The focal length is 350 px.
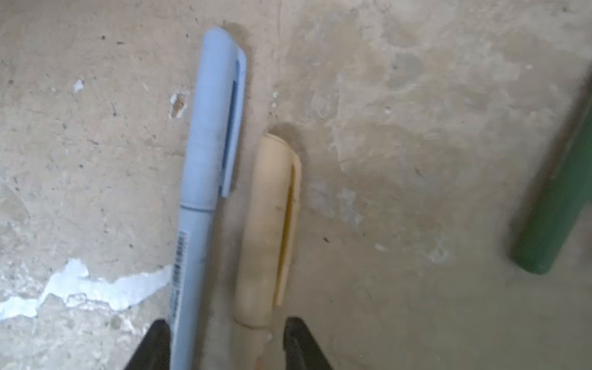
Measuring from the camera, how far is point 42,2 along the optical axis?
0.11 meters

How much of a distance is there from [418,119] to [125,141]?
10.8 cm

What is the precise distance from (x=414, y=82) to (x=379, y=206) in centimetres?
4.5

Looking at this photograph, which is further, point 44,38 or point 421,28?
point 421,28

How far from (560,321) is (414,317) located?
0.168ft

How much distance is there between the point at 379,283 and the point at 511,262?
0.05m

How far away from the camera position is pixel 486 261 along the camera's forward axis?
0.474 feet

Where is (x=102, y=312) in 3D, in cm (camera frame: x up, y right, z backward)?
(-4.3, -6.9, -11.8)

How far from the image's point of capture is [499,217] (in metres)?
0.14

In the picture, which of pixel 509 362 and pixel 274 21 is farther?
pixel 509 362

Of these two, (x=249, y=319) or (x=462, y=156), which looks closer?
(x=249, y=319)

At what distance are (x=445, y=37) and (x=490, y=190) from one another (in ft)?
0.18

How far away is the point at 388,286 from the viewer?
0.14 m

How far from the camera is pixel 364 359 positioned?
5.38 inches

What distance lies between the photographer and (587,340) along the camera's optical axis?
15.2cm

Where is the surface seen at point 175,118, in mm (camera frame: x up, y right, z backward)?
(23, -44, -120)

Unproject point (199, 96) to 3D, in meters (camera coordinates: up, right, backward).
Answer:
(0.028, -0.032, -0.111)

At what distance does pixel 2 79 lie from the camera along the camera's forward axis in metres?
0.11

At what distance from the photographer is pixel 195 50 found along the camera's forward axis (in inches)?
4.77

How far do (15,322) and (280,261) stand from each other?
97 mm

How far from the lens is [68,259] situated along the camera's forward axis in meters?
0.12
